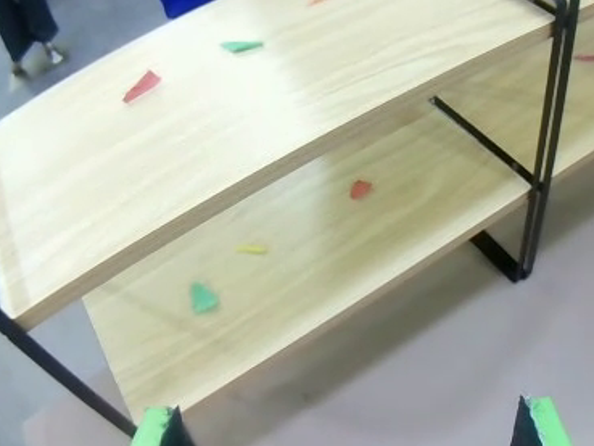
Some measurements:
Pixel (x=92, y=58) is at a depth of 280.5 cm.
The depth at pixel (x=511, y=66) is 60.5 cm.
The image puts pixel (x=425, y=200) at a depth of 51.3 cm.
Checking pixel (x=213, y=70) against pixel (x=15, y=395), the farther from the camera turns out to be pixel (x=15, y=395).
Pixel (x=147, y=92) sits 38.4 cm from the camera.
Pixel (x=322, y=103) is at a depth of 34.2 cm.
